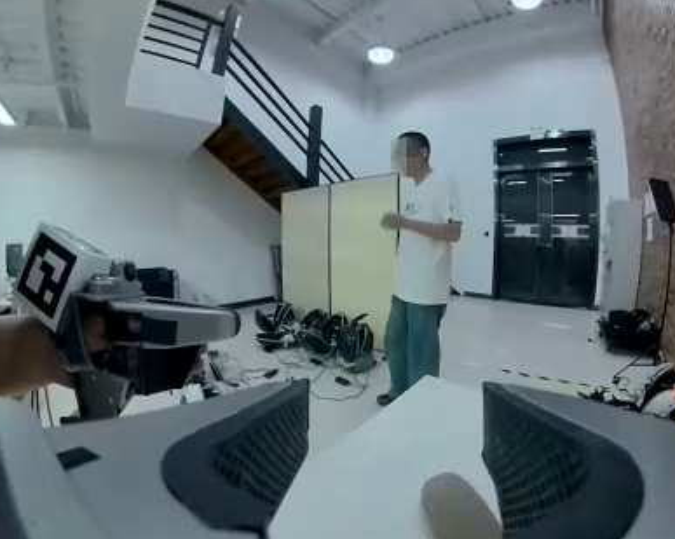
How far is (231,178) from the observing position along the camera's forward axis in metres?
4.156

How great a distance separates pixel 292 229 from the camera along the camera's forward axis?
130.30 inches

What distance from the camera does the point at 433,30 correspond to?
420.3 centimetres

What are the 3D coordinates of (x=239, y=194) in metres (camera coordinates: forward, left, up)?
(4.291, 1.647, 1.223)

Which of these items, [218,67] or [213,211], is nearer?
[218,67]

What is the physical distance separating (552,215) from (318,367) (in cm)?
446.0

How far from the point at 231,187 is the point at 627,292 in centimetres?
608.7

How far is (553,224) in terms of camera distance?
3.559m

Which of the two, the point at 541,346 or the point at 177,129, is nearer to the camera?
the point at 541,346

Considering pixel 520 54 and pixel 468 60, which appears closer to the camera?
pixel 520 54

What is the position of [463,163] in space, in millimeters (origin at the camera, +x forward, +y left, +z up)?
(4600, -2444, 2149)

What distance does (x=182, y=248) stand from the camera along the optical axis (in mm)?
3741

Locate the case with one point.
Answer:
(463, 517)

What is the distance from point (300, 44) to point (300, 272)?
474.0 centimetres

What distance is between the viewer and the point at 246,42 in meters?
3.748

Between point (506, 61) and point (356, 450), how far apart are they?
627.2cm

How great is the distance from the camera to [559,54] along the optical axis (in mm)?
2841

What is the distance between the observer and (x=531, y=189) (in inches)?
149.17
